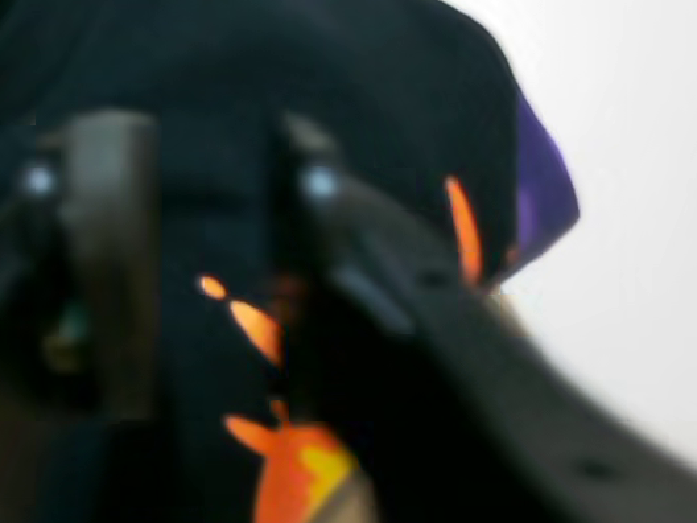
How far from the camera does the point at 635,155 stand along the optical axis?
259mm

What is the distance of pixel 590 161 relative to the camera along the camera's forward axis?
0.26 metres

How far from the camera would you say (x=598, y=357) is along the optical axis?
0.779 feet

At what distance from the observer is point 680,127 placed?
0.26 meters

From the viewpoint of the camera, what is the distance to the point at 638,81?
267 millimetres
